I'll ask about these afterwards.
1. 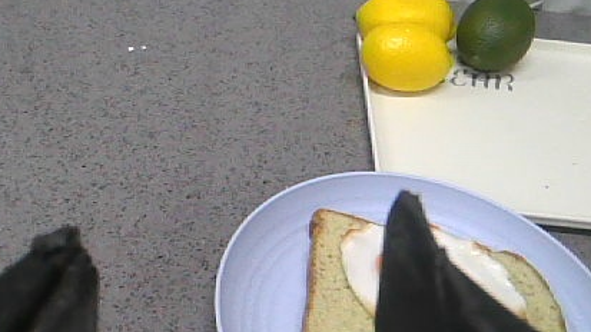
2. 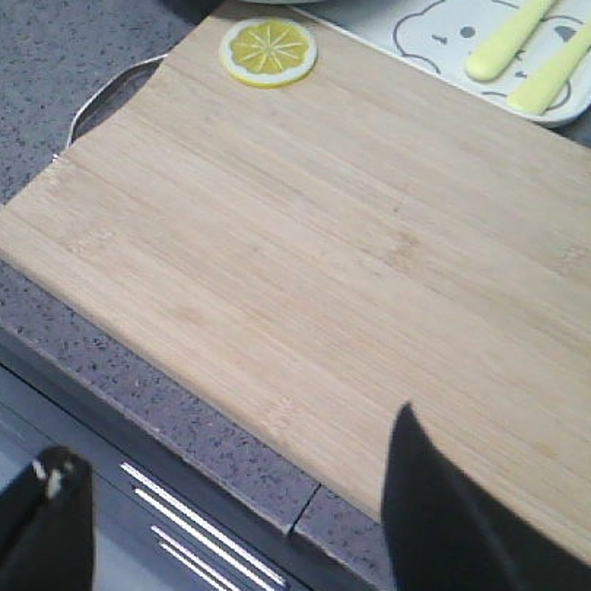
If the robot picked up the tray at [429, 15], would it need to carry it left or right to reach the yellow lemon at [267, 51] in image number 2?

left

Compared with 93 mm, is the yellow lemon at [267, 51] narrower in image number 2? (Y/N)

Y.

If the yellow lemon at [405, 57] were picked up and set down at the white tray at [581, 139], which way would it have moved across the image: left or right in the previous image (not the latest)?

right

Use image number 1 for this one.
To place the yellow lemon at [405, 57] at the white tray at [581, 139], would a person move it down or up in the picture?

down

